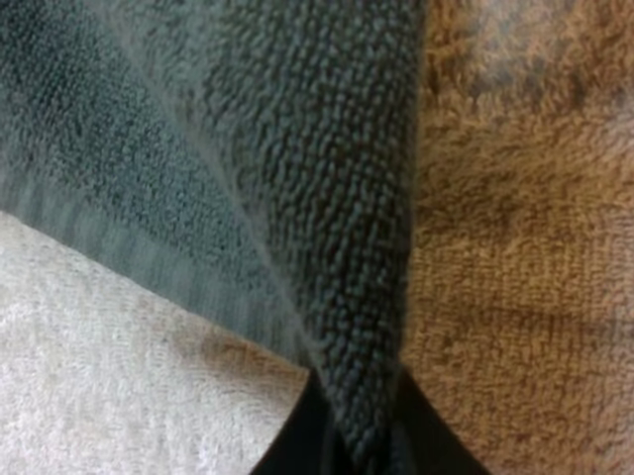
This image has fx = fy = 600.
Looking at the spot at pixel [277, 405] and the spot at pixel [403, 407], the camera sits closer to the spot at pixel [403, 407].
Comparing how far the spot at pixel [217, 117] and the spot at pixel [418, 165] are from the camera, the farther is the spot at pixel [418, 165].
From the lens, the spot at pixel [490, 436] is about 15.4 centimeters away.
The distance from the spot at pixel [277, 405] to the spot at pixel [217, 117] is 8.4 centimeters.
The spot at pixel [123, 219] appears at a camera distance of 14.9 centimeters.
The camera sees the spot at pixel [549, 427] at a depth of 15.1 centimeters.
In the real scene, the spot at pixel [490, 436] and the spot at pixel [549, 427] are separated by 1.4 centimeters, point to point.
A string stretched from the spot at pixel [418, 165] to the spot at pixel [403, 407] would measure 7.6 centimeters.
